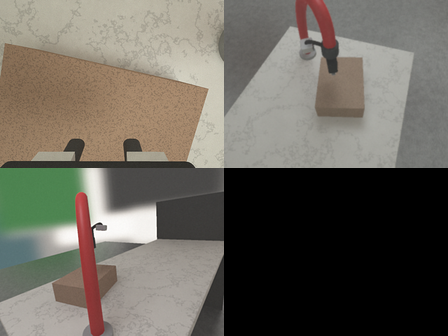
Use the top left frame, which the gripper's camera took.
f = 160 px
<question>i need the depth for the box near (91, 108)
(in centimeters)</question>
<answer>20.2 centimeters</answer>
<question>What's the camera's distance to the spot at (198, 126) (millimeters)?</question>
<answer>309 millimeters</answer>
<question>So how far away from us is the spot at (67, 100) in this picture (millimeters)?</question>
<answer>199 millimeters</answer>
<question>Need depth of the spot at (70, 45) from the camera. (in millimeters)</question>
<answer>278 millimeters</answer>
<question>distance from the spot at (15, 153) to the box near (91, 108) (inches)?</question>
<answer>4.5 inches</answer>
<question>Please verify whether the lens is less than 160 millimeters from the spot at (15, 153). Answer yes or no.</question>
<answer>No</answer>
